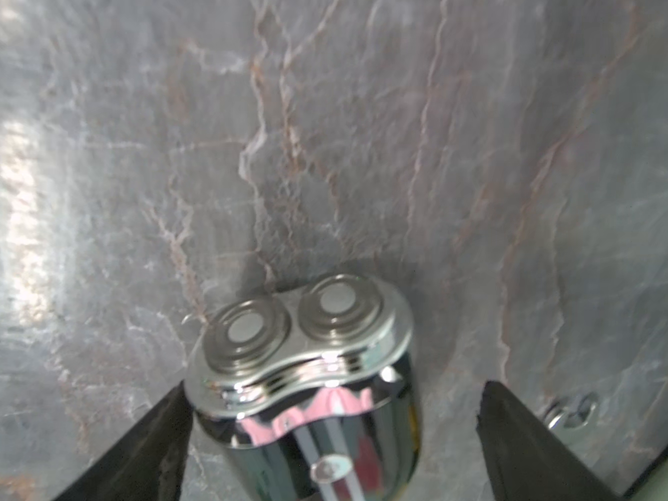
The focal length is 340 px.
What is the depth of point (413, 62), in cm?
7.9
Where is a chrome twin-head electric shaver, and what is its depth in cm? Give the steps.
Location: (304, 394)
Opposite edges: (207, 436), (412, 375)
Size in the image = √((412 − 207)² + (436 − 375)²) = 214 px
Real size ≈ 5.0 cm
Distance from the camera = focal length × real size ÷ size in the image = 340 × 5.0 ÷ 214 = 7.9 cm
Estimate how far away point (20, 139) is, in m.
0.072
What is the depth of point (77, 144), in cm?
7.4
